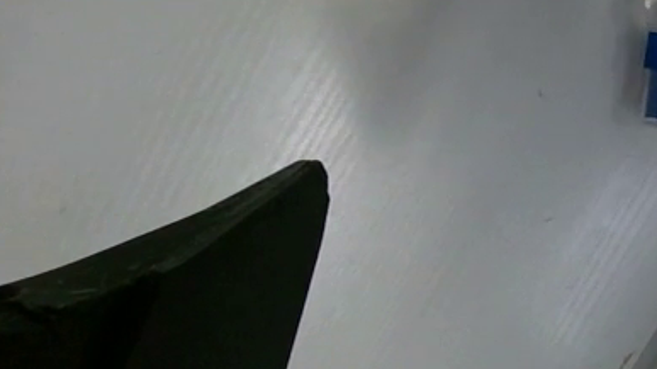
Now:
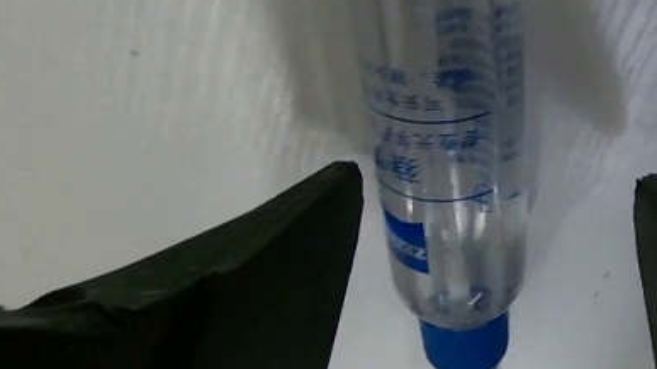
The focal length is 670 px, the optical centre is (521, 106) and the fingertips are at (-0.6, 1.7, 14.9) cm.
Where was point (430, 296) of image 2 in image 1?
out of view
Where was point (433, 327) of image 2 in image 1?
out of view
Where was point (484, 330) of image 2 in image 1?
out of view
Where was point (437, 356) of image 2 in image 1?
out of view
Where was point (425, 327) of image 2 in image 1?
[654, 37]
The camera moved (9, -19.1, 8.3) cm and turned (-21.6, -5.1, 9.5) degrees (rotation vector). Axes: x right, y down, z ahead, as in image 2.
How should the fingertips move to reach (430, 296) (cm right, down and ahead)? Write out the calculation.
Same point in image 1: out of view, so can't triangulate
Estimated depth ~ 14.6 cm
Right of the camera = (x - centre x) * depth / focal length = (430 - 521) * 14.6 / 670 = -2.0 cm
Down from the camera = (y - centre y) * depth / focal length = (296 - 106) * 14.6 / 670 = 4.1 cm
Offset = (right, down, depth) - fingertips = (-2.0, 4.1, 14.6) - (-0.6, 1.7, 14.9) = (-1.4, 2.4, -0.3) cm
Is that point where the fingertips would close? maybe
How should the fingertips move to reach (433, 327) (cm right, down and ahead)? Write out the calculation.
Same point in image 1: out of view, so can't triangulate
Estimated depth ~ 15.5 cm
Right of the camera = (x - centre x) * depth / focal length = (433 - 521) * 15.5 / 670 = -2.0 cm
Down from the camera = (y - centre y) * depth / focal length = (327 - 106) * 15.5 / 670 = 5.1 cm
Offset = (right, down, depth) - fingertips = (-2.0, 5.1, 15.5) - (-0.6, 1.7, 14.9) = (-1.4, 3.4, 0.6) cm
Is that point where the fingertips would close? no
